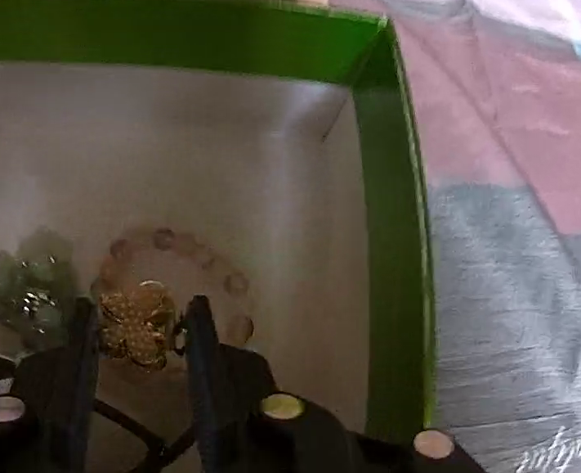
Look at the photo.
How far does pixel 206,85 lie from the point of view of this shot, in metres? approx. 0.159 m
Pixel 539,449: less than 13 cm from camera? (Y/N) N
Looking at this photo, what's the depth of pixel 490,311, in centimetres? approx. 19.5 cm
